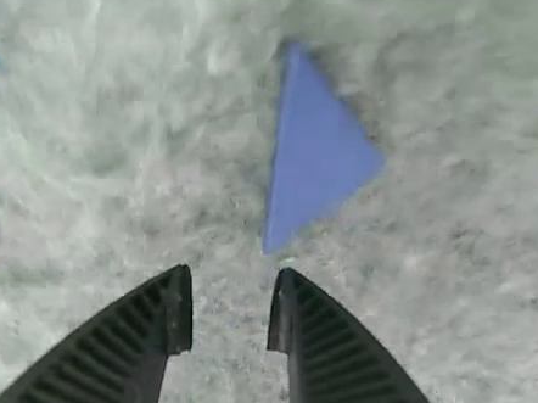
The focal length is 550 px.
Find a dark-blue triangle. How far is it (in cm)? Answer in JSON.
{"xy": [318, 150], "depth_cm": 17.1}
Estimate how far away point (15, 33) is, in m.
0.164
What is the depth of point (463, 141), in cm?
17.2
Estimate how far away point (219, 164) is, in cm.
17.7
